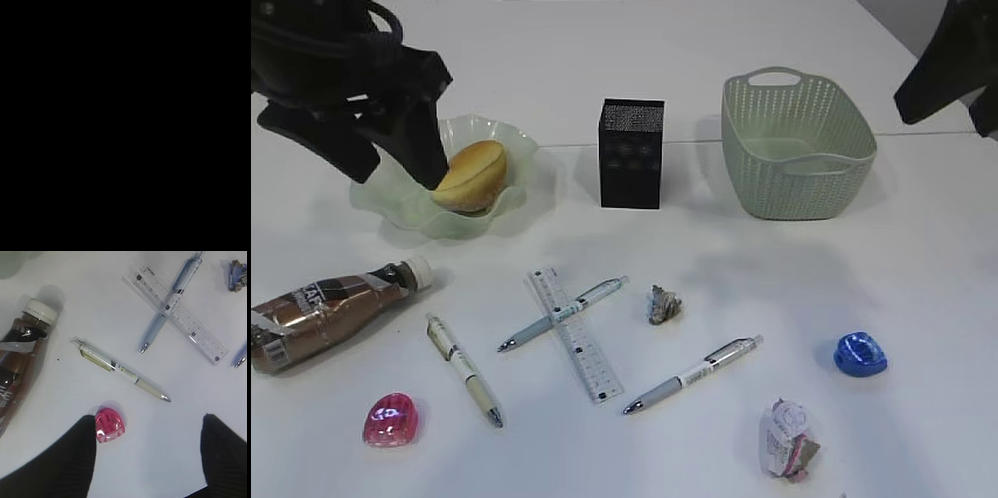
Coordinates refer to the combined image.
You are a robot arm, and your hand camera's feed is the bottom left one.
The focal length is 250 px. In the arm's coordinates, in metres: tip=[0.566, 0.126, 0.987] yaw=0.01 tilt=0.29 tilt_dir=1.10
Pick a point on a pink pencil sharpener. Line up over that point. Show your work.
Pink pencil sharpener: at (109, 425)
Spot straight below the gripper: (124, 372)
Error right in the picture ≈ -0.021 m
Error up in the picture ≈ -0.067 m
Picture right, in the arm's axes = (cos(yaw), sin(yaw)) = (cos(0.01), sin(0.01)) = (1.000, 0.010)
Picture up, in the arm's axes = (-sin(yaw), cos(yaw)) = (-0.010, 1.000)
Move = error right * picture right + error up * picture up = -0.021 * (1.000, 0.010) + (-0.067) * (-0.010, 1.000) = (-0.020, -0.067) m
Goal = tip + move = (0.566, 0.126) + (-0.020, -0.067) = (0.546, 0.059) m
Distance to move = sqrt((-0.020)^2 + (-0.067)^2) = 0.070 m
Lined up before the move (within 0.02 m)? 0.070 >= 0.02, so no
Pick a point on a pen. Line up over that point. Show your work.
Pen: at (120, 369)
Spot straight below the gripper: (124, 372)
Error right in the picture ≈ -0.006 m
Error up in the picture ≈ 0.003 m
Picture right, in the arm's axes = (cos(yaw), sin(yaw)) = (cos(0.01), sin(0.01)) = (1.000, 0.010)
Picture up, in the arm's axes = (-sin(yaw), cos(yaw)) = (-0.010, 1.000)
Move = error right * picture right + error up * picture up = -0.006 * (1.000, 0.010) + 0.003 * (-0.010, 1.000) = (-0.006, 0.003) m
Goal = tip + move = (0.566, 0.126) + (-0.006, 0.003) = (0.560, 0.129) m
Distance to move = sqrt((-0.006)^2 + 0.003^2) = 0.007 m
Lined up before the move (within 0.02 m)? 0.007 < 0.02, so yes
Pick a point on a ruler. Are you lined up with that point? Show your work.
Ruler: at (177, 313)
Spot straight below the gripper: (124, 372)
Error right in the picture ≈ 0.067 m
Error up in the picture ≈ 0.075 m
Picture right, in the arm's axes = (cos(yaw), sin(yaw)) = (cos(0.01), sin(0.01)) = (1.000, 0.010)
Picture up, in the arm's axes = (-sin(yaw), cos(yaw)) = (-0.010, 1.000)
Move = error right * picture right + error up * picture up = 0.067 * (1.000, 0.010) + 0.075 * (-0.010, 1.000) = (0.066, 0.076) m
Goal = tip + move = (0.566, 0.126) + (0.066, 0.076) = (0.632, 0.202) m
Distance to move = sqrt(0.066^2 + 0.076^2) = 0.101 m
Lined up (within 0.02 m)? 0.101 >= 0.02, so no
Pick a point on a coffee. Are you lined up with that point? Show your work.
Coffee: at (10, 385)
Spot straight below the gripper: (124, 372)
Error right in the picture ≈ -0.122 m
Error up in the picture ≈ -0.007 m
Picture right, in the arm's axes = (cos(yaw), sin(yaw)) = (cos(0.01), sin(0.01)) = (1.000, 0.010)
Picture up, in the arm's axes = (-sin(yaw), cos(yaw)) = (-0.010, 1.000)
Move = error right * picture right + error up * picture up = -0.122 * (1.000, 0.010) + (-0.007) * (-0.010, 1.000) = (-0.122, -0.008) m
Goal = tip + move = (0.566, 0.126) + (-0.122, -0.008) = (0.444, 0.118) m
Distance to move = sqrt((-0.122)^2 + (-0.008)^2) = 0.122 m
Lined up (within 0.02 m)? 0.122 >= 0.02, so no
